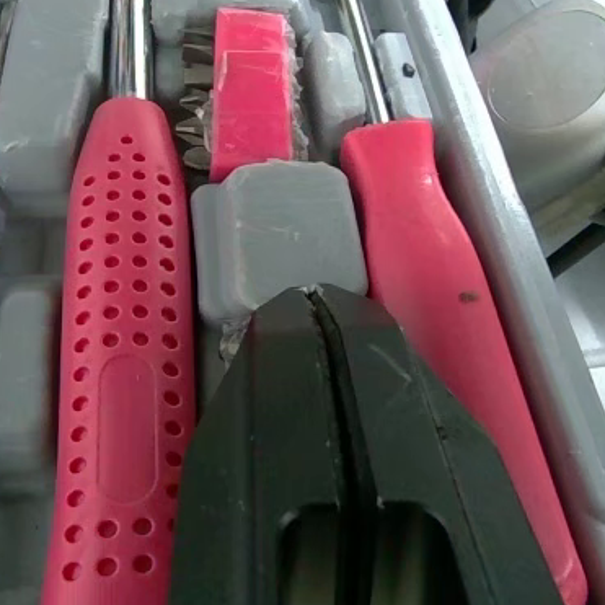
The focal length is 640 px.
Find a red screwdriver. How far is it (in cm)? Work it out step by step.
Pixel: (429, 278)
Opposite edges: (370, 287), (474, 250)
Span in the image = √((474 − 370)² + (287 − 250)²) = 110 px
Physical span ≈ 1.9 cm
Distance from the camera = focal length × physical span / span in the image = 640 × 1.9 / 110 = 11.1 cm
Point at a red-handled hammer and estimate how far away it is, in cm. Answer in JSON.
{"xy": [128, 278], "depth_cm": 10.4}
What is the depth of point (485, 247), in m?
0.117
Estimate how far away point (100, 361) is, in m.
0.096
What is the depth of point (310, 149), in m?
0.136
